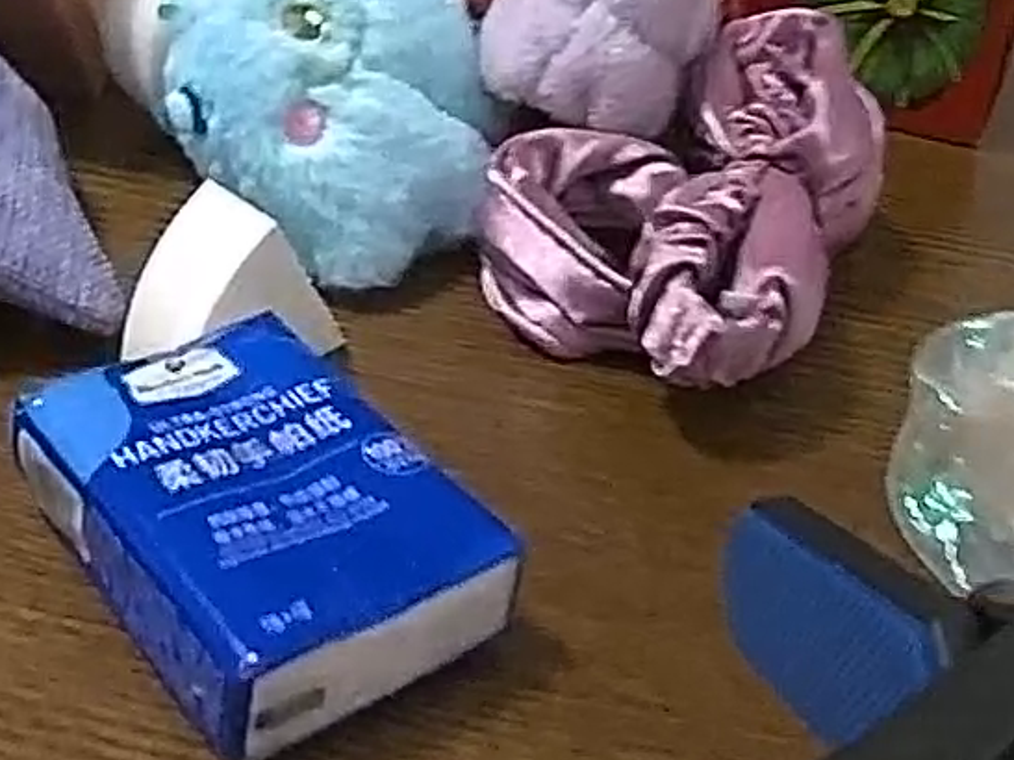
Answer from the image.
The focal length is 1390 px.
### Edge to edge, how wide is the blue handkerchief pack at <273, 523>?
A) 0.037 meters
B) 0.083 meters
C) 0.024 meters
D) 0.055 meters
D

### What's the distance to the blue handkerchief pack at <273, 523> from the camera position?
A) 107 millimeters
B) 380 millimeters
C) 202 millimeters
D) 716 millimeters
C

